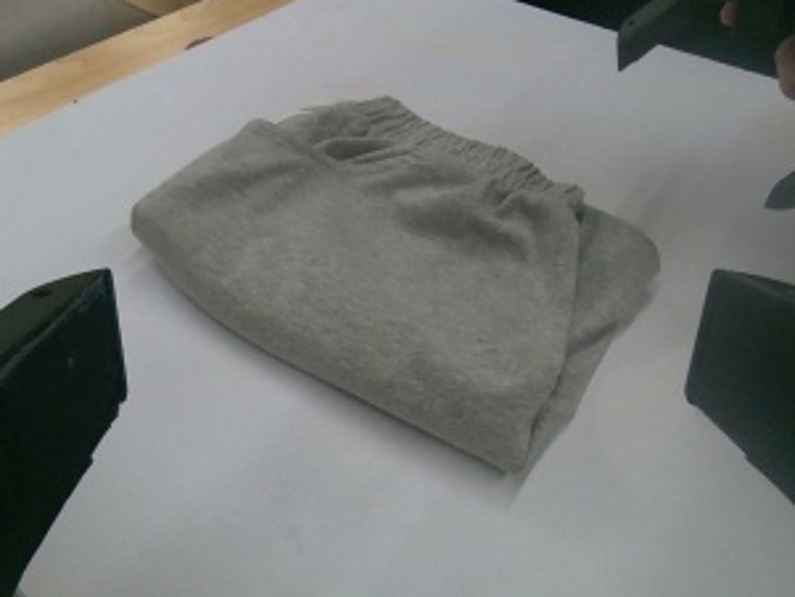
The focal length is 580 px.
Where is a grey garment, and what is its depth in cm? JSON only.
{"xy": [384, 246], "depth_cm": 29.7}
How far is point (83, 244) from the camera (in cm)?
31.6
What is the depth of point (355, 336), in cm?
24.5
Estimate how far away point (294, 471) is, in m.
0.23
